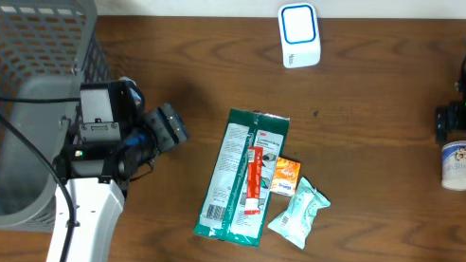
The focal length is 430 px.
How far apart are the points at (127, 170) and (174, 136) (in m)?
0.172
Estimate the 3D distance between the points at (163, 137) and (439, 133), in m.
0.494
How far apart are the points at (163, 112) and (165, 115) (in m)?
0.005
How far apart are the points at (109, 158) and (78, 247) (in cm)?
11.3
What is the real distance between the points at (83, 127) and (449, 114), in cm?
60.6
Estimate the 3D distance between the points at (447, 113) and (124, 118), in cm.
57.0
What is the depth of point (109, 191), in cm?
49.0
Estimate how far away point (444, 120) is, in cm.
80.2
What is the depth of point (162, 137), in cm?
68.0
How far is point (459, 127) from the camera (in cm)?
76.7
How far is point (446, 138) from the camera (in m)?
0.793
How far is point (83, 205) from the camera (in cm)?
47.5
